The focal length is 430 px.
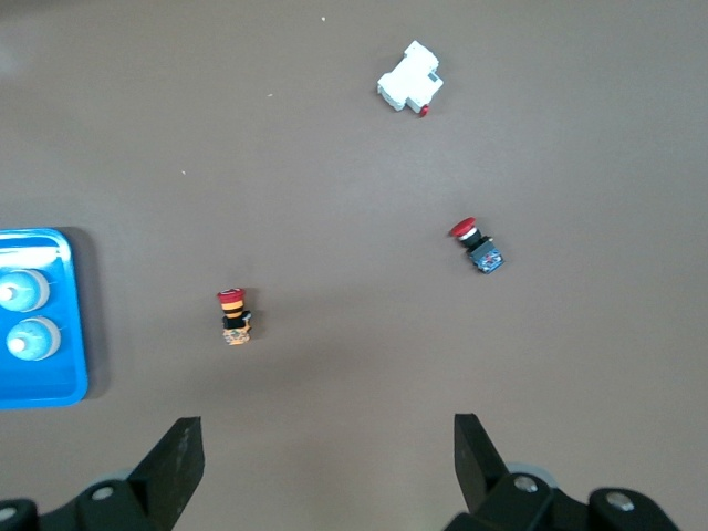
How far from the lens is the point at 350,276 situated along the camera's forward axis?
2.061 feet

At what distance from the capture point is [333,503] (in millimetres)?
667

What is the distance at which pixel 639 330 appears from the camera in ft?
2.050

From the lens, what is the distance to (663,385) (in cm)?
63.3

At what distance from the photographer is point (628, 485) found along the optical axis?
650mm

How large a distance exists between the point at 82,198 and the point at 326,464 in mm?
543

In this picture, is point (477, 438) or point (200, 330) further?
point (200, 330)

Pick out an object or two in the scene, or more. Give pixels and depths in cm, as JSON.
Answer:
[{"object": "tray", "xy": [44, 392], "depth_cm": 64.8}]

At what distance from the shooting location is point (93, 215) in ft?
2.065

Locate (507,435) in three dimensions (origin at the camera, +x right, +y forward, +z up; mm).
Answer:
(229, 647, -256)

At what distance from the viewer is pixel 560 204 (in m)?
0.609

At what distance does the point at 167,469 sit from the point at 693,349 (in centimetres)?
75.0

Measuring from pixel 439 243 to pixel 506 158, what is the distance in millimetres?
152

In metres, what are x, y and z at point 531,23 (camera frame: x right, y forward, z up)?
(0.242, 0.586, 0.337)

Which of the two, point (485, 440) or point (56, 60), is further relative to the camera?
point (56, 60)

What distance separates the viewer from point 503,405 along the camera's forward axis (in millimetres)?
642

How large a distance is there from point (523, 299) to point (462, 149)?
234mm
